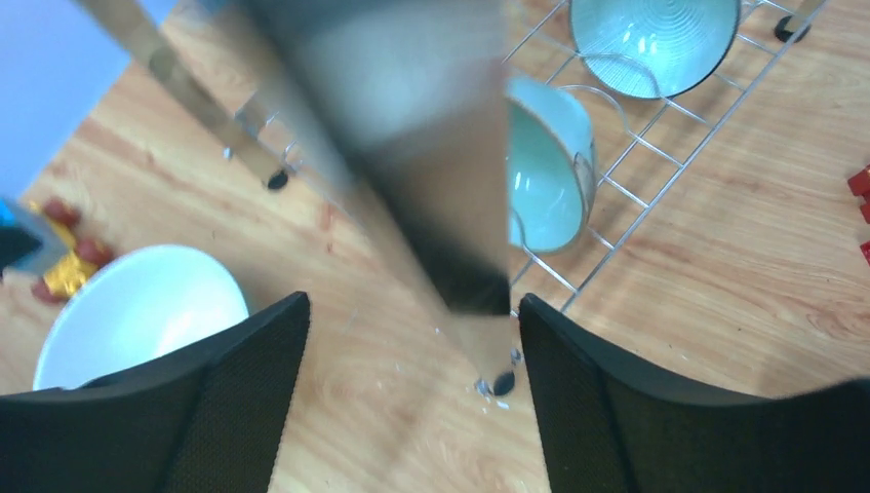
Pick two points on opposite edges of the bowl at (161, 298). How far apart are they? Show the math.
Actual span ≈ 13.6 cm
Edge pixels: (43, 345), (226, 272)
Apparent span = sqrt((226 - 43)^2 + (345 - 272)^2) = 197 px
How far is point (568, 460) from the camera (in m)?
0.097
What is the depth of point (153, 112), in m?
0.460
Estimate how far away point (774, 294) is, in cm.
30.4
